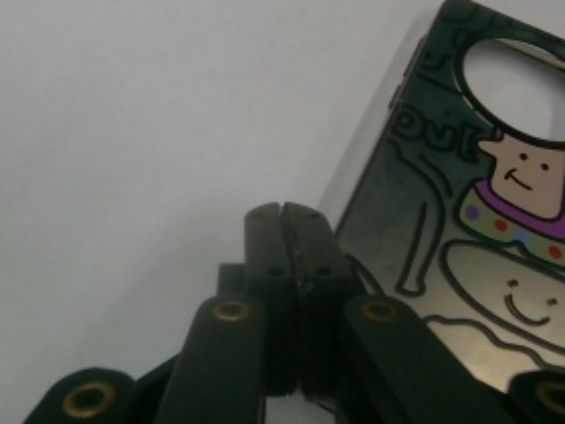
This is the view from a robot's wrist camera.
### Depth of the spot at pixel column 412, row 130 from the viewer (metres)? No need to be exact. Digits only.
0.15

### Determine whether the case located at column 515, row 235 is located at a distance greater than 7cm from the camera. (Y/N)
Y.

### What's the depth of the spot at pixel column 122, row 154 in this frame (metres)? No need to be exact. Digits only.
0.13

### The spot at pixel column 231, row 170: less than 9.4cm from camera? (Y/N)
N.

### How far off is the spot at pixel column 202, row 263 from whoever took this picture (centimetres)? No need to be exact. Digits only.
12

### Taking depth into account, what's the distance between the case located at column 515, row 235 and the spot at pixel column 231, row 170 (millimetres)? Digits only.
87

